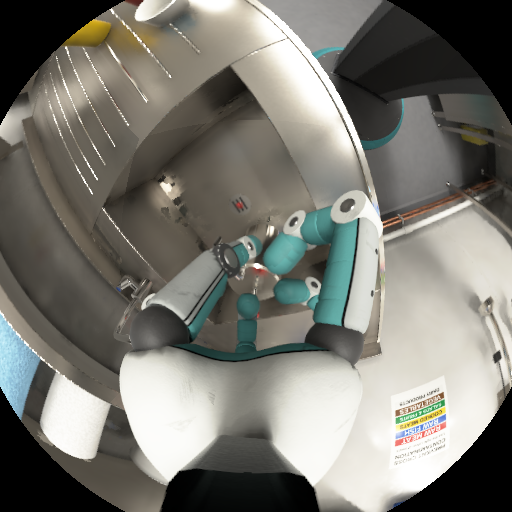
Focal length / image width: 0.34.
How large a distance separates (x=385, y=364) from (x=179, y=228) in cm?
92.1

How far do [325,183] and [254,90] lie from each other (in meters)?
0.164

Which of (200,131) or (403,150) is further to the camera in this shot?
(403,150)

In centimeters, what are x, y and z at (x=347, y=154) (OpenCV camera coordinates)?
(12.5, -13.8, 18.5)

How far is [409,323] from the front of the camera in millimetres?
485

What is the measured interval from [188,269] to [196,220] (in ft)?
1.847

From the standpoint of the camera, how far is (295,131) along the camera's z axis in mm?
181

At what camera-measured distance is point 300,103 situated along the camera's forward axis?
0.154 meters

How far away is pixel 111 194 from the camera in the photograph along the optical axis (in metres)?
0.294

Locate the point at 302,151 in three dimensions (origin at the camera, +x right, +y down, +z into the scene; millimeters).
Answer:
(62, -140, 197)

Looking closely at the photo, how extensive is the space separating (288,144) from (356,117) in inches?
28.39

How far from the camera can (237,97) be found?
258mm

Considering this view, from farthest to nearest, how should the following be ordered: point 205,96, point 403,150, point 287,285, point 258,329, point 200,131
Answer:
point 403,150 > point 258,329 > point 200,131 > point 205,96 > point 287,285

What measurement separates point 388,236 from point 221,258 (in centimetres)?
109.9

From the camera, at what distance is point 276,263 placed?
9.0 centimetres

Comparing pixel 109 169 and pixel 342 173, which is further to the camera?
pixel 109 169

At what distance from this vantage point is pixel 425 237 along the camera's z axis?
0.682 metres

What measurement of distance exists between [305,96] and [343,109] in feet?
0.166

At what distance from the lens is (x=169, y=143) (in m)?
0.302

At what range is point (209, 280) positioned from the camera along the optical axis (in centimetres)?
6.3

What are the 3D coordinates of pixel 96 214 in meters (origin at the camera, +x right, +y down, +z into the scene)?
(-0.438, -0.114, 0.322)

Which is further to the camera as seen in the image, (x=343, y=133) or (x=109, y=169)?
(x=109, y=169)

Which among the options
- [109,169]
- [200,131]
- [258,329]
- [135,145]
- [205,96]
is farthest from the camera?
[258,329]
